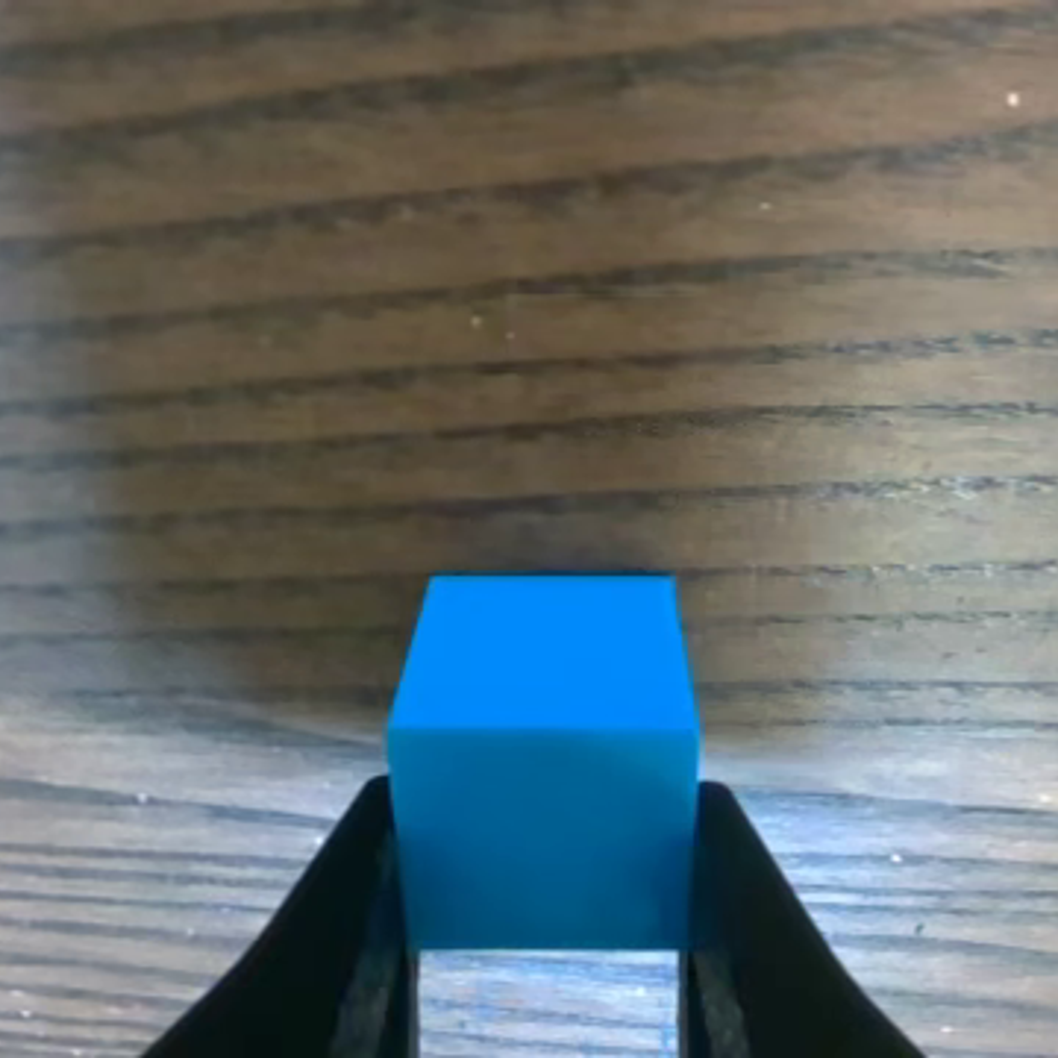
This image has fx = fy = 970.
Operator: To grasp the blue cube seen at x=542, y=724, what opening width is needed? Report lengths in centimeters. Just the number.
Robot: 2.6
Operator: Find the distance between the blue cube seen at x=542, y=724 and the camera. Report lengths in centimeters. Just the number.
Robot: 8.1
